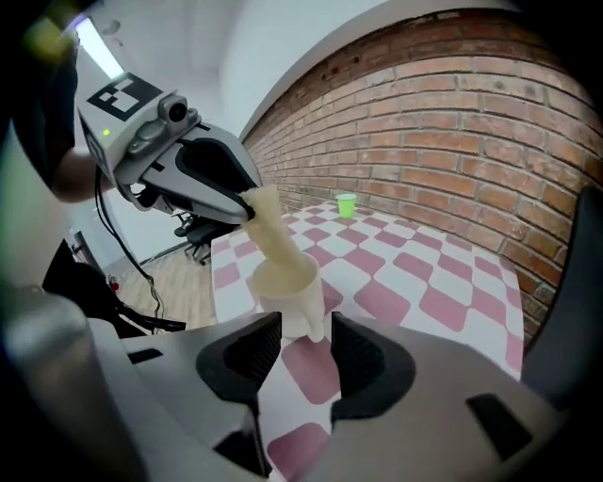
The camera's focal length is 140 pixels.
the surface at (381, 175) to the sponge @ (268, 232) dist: 54.5 centimeters.
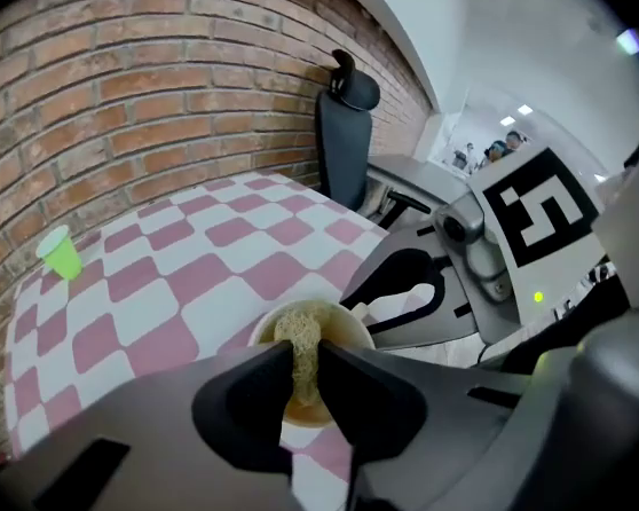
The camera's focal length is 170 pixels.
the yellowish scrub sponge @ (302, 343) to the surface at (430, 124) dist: 305.0 centimeters.
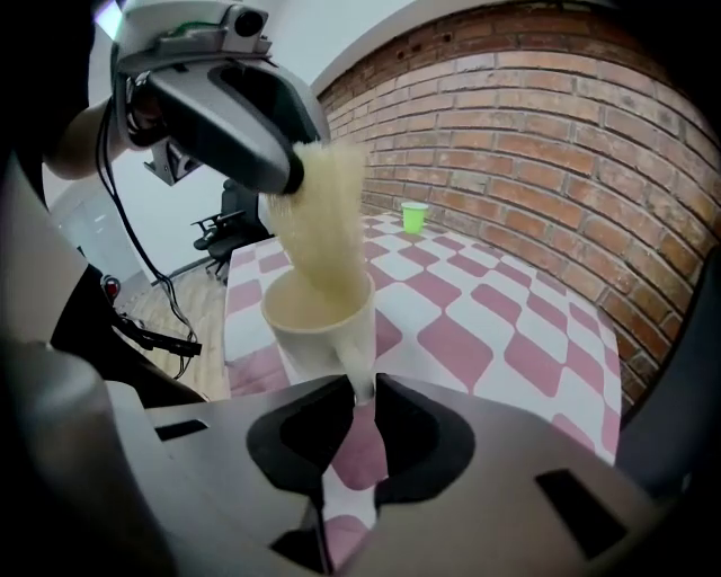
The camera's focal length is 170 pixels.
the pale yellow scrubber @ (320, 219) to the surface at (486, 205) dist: 51.8 centimeters.
